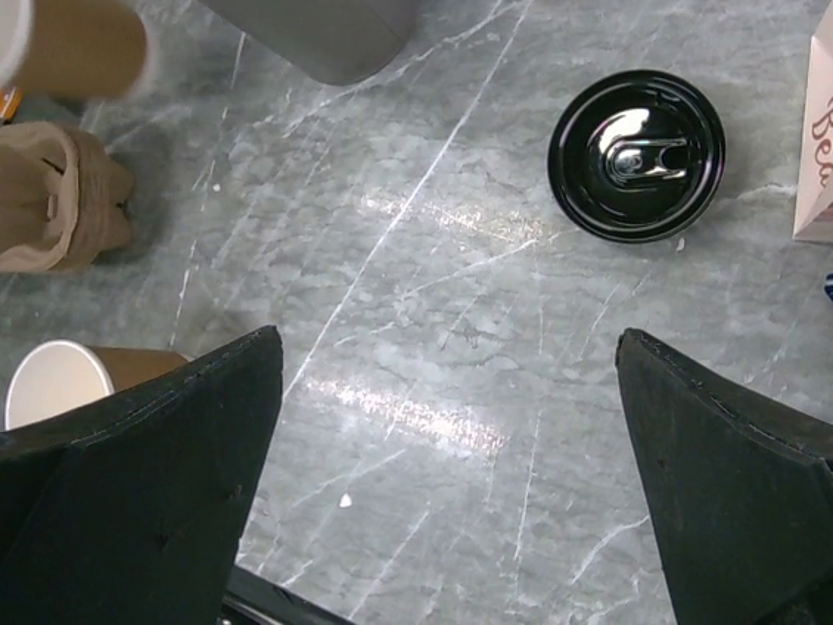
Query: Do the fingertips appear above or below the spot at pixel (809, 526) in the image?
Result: Above.
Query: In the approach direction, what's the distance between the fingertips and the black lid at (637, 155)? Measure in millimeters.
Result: 167 millimeters.
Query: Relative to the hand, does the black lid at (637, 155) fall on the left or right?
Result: Right.
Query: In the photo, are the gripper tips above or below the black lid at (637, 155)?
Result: Below.
